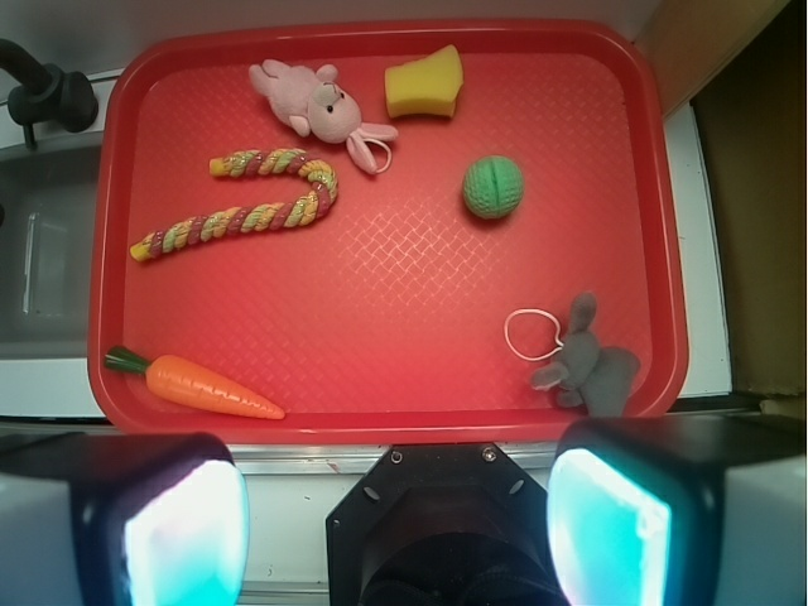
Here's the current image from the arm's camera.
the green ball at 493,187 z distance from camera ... 27.0 cm
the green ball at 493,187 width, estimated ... 4.0 cm
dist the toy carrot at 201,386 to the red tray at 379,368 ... 12.3 cm
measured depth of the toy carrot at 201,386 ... 28.1 cm
